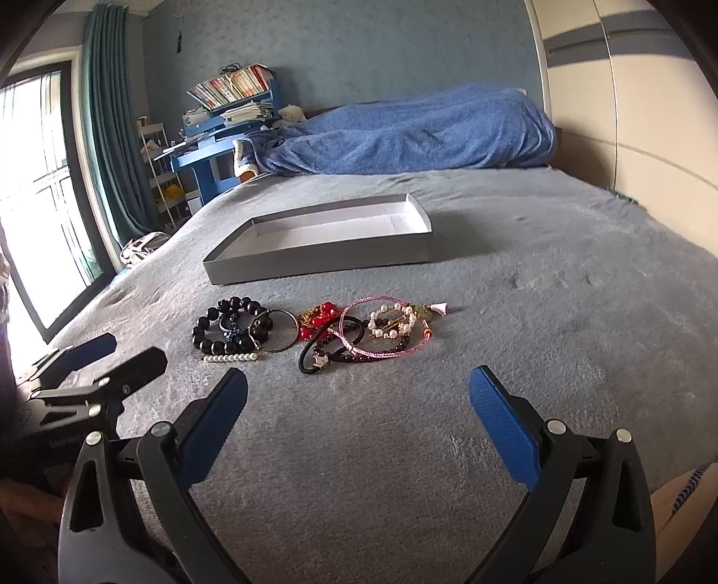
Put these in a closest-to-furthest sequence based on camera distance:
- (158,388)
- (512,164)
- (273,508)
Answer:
(273,508), (158,388), (512,164)

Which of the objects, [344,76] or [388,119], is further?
[344,76]

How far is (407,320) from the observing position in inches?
8.84

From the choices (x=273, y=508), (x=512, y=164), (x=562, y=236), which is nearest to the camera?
(x=273, y=508)

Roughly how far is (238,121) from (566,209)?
149.6cm

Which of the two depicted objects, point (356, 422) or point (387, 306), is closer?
point (356, 422)

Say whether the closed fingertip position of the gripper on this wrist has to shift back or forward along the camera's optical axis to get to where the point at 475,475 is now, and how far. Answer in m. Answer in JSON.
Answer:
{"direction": "back", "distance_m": 0.018}

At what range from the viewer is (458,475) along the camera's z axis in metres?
0.11

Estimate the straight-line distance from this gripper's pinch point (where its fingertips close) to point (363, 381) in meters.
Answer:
0.06

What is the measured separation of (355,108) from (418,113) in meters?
0.33

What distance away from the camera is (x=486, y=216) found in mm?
422

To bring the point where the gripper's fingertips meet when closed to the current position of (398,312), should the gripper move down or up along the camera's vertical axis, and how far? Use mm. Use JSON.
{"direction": "up", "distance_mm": 21}

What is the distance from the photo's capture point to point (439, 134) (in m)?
0.94

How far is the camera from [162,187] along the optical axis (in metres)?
1.73

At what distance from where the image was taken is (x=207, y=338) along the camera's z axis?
24.6 cm

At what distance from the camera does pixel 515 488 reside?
9.7 centimetres

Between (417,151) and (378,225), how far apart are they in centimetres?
70.9

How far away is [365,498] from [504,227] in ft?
1.34

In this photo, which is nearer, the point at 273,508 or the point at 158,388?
the point at 273,508

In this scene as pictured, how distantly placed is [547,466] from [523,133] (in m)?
1.11

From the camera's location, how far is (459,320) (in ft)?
0.72

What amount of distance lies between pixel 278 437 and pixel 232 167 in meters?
2.22

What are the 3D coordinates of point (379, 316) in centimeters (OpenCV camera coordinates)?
(2.1, 1.9, 24.1)

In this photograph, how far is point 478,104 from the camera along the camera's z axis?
0.86 meters

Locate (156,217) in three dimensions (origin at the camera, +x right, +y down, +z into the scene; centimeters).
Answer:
(-156.8, -61.1, 170.2)

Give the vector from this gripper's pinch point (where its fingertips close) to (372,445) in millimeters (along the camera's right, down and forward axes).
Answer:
(9, 47, 9)

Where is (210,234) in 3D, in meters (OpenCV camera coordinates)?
(-0.332, -0.138, 0.561)
